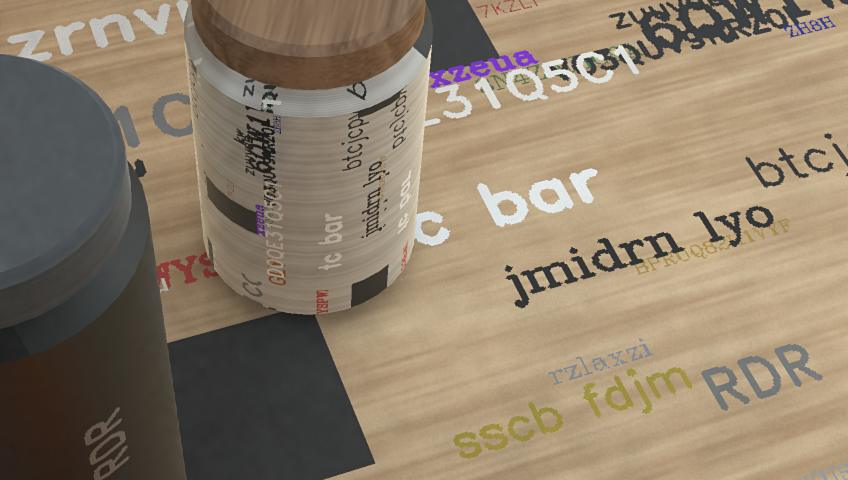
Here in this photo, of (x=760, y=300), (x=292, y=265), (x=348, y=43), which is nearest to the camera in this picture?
(x=348, y=43)

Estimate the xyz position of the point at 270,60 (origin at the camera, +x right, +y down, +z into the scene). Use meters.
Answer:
(-0.036, -0.042, 0.339)

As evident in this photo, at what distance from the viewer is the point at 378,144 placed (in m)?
0.37

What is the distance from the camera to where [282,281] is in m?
0.40

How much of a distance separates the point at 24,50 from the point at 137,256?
0.23 meters

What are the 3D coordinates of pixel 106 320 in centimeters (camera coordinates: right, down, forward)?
(-5.9, 1.5, 27.0)

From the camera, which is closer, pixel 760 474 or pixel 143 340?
pixel 143 340

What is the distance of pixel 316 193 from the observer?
0.37 meters

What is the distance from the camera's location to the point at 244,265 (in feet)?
1.33

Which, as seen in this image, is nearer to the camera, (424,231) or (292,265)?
(292,265)

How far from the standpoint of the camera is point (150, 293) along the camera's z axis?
11.32 inches

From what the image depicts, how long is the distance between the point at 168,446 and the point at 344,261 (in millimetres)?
87

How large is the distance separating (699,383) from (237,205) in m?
0.14

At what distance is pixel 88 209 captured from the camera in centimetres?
25.7

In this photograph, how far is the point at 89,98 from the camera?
273 millimetres

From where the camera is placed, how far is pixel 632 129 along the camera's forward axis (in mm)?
475

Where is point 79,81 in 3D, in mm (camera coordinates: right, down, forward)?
(-66, -30, 277)

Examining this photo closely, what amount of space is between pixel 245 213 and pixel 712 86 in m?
0.18

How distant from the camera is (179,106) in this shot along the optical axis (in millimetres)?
469

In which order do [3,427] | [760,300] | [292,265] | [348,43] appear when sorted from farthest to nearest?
[760,300]
[292,265]
[348,43]
[3,427]

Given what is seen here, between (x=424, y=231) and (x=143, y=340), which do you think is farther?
(x=424, y=231)

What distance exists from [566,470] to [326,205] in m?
0.10
